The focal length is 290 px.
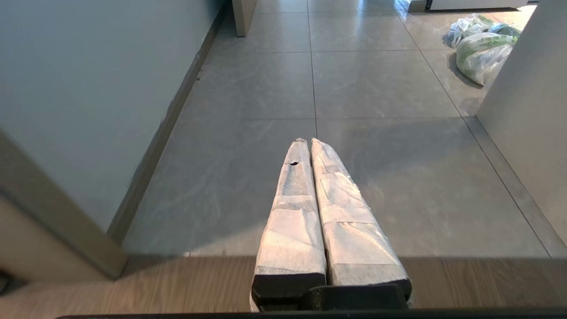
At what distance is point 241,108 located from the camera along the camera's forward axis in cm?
128.9

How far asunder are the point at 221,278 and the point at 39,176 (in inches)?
18.36

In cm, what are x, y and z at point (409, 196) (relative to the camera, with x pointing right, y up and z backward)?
(41.0, -10.0, -92.8)

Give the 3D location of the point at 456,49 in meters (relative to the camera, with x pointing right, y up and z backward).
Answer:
(0.906, 0.600, -1.481)

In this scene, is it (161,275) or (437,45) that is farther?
(437,45)

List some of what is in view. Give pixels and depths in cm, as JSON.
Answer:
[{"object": "wood-plank strip", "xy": [133, 288], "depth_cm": 75.8}]

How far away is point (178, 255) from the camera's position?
815 millimetres

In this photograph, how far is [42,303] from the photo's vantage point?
2.437ft

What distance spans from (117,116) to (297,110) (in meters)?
0.696

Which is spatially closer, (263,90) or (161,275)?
(161,275)

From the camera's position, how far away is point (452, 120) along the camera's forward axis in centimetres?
117.7

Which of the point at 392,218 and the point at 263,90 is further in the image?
the point at 263,90

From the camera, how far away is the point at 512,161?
988 millimetres

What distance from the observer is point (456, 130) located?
1138 mm

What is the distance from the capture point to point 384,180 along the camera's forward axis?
3.198 ft

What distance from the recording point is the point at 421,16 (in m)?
1.953

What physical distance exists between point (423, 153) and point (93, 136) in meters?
1.057

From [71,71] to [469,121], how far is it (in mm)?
1364
